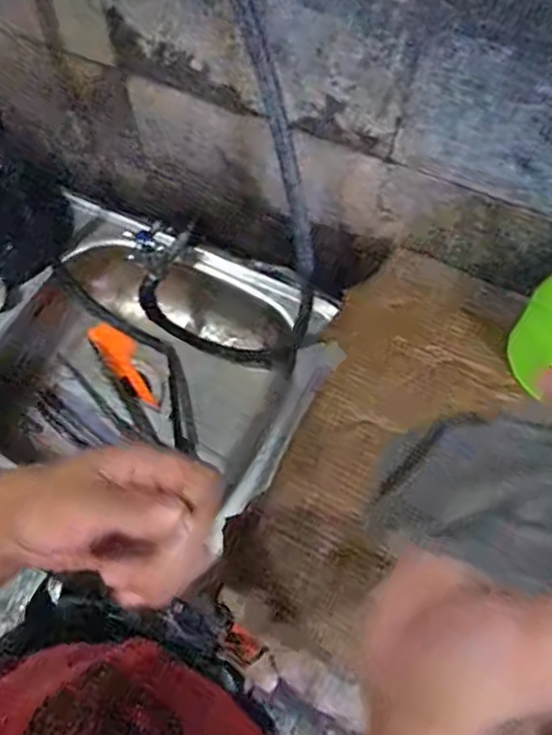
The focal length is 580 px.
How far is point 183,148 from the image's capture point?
66.7cm

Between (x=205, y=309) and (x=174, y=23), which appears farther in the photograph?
(x=205, y=309)

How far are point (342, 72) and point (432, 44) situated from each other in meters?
0.08

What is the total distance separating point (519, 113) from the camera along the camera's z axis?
1.517ft

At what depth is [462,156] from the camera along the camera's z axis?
510mm

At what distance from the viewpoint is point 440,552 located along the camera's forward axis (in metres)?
0.28

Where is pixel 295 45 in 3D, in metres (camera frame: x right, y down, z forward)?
(0.016, -0.273, 0.486)

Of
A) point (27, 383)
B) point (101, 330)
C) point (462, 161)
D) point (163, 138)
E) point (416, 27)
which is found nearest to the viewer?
point (416, 27)

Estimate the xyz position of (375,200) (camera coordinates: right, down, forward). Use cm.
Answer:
(9.9, -17.0, 59.3)

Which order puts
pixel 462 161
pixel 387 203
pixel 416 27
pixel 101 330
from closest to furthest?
pixel 416 27
pixel 462 161
pixel 387 203
pixel 101 330

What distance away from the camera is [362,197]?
1.961 feet

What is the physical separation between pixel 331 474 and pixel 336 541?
0.06 metres

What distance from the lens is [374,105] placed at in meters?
0.51

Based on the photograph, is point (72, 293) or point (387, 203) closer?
point (387, 203)

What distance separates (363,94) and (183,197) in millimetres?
302

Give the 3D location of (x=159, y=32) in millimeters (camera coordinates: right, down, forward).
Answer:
(-111, -318, 536)

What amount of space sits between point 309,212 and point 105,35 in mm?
277

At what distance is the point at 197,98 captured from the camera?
60.1 cm

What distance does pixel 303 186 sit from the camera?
0.61 m

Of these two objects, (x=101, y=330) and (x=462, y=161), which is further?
(x=101, y=330)

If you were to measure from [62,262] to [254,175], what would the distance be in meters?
0.33

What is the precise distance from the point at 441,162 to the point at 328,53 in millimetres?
136

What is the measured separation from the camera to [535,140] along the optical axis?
1.557 ft
